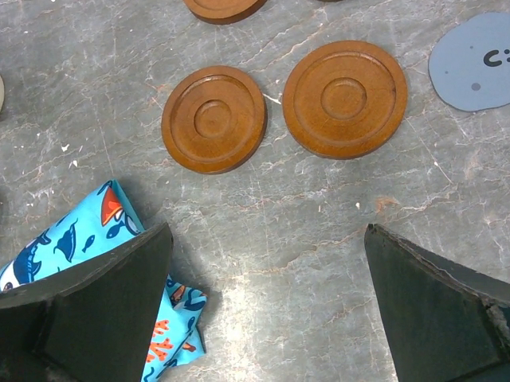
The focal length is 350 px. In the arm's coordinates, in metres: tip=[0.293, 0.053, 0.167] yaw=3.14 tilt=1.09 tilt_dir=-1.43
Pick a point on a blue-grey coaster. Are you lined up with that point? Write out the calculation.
Blue-grey coaster: at (484, 57)
Where the gripper would land if lowered straight down: (316, 243)
Offset right in the picture ≈ 0.146 m
Offset up in the picture ≈ 0.152 m
Picture right, in the arm's axes = (cos(yaw), sin(yaw)) = (cos(3.14), sin(3.14)) = (-1.000, 0.002)
Picture up, in the arm's axes = (-sin(yaw), cos(yaw)) = (-0.002, -1.000)
Move = offset right × picture right + offset up × picture up = 0.146 × (-1.000, 0.002) + 0.152 × (-0.002, -1.000) = (-0.146, -0.152) m
Goal = tip + move = (0.293, 0.053) + (-0.146, -0.152) = (0.147, -0.099) m
Length of the move = √((-0.146)² + (-0.152)²) = 0.211 m
Lined up (within 0.02 m)? 0.211 ≥ 0.02, so no
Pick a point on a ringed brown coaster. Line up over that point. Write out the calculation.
Ringed brown coaster: at (214, 118)
Where the gripper would land if lowered straight down: (316, 243)
Offset right in the picture ≈ -0.097 m
Offset up in the picture ≈ 0.122 m
Picture right, in the arm's axes = (cos(yaw), sin(yaw)) = (cos(3.14), sin(3.14)) = (-1.000, 0.002)
Picture up, in the arm's axes = (-sin(yaw), cos(yaw)) = (-0.002, -1.000)
Move = offset right × picture right + offset up × picture up = -0.097 × (-1.000, 0.002) + 0.122 × (-0.002, -1.000) = (0.097, -0.122) m
Goal = tip + move = (0.293, 0.053) + (0.097, -0.122) = (0.390, -0.069) m
Length of the move = √(0.097² + (-0.122)²) = 0.156 m
Already lined up (within 0.02 m)? 0.156 ≥ 0.02, so no
